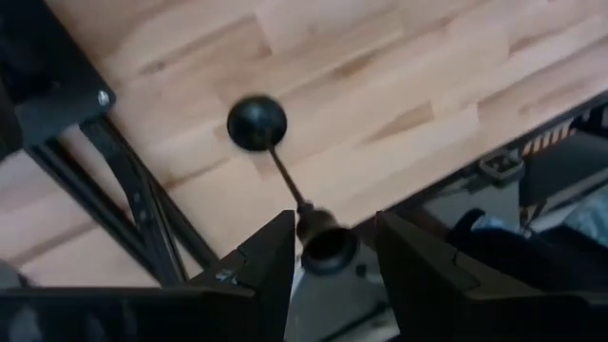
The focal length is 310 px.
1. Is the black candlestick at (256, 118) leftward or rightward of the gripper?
Left
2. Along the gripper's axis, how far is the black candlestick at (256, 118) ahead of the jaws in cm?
24.9 centimeters
